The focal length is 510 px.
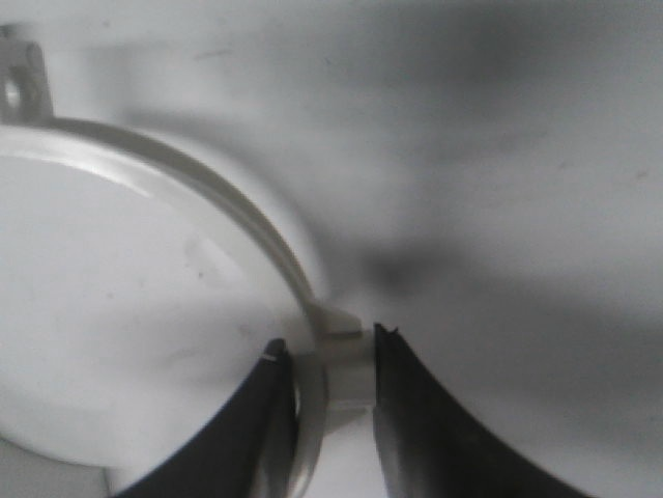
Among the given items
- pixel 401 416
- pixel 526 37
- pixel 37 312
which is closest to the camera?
pixel 401 416

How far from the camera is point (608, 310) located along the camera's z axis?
0.142m

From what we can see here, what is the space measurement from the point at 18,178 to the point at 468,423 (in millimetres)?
132

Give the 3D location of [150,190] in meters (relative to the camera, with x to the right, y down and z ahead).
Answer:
(-0.034, -0.009, 0.098)

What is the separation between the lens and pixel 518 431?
152mm

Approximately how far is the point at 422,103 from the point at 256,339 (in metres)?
0.081

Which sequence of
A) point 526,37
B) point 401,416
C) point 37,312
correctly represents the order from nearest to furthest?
point 401,416 < point 526,37 < point 37,312

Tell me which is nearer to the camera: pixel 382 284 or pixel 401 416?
pixel 401 416

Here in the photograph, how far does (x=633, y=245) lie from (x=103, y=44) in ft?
0.487

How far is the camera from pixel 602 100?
0.129 metres

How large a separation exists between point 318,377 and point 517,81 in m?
0.087

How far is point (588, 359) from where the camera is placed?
0.145 m

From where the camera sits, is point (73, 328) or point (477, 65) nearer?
point (477, 65)

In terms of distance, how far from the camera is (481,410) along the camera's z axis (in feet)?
0.496

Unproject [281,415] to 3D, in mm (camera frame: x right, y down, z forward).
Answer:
(-8, 31, 88)

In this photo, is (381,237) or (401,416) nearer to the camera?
(401,416)

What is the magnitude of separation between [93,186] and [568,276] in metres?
0.132

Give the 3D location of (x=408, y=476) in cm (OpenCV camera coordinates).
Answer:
(1.2, 3.7, 7.9)

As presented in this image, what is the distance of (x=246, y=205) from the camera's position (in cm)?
10.9

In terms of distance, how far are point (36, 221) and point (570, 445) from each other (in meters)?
0.167

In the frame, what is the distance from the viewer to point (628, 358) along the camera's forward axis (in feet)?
0.475

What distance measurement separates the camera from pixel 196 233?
0.469 feet

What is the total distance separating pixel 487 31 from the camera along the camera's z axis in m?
0.127
